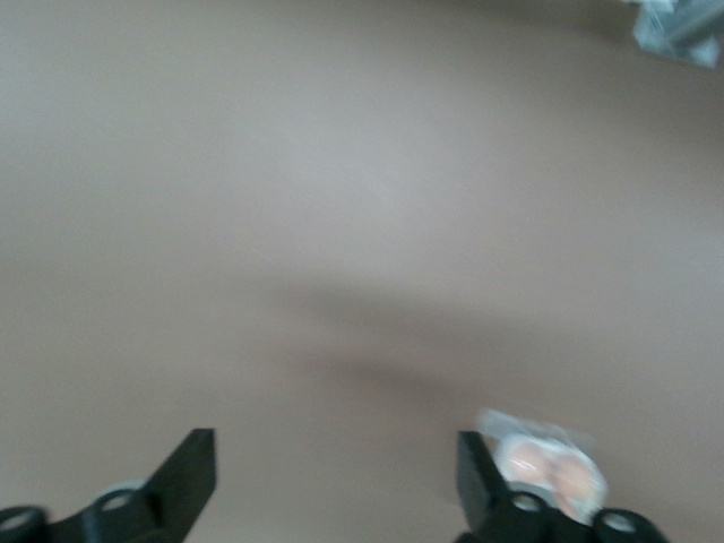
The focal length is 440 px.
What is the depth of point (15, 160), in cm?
45.6
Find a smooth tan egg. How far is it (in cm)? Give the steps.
Pixel: (528, 466)
Edges: (507, 463), (548, 463)
Apparent span = 548 - 507 = 41 px
Physical span ≈ 4.3 cm
Distance from the camera = focal length × physical span / apparent span = 440 × 4.3 / 41 = 46.1 cm
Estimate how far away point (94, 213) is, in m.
0.46
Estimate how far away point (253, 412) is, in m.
0.50
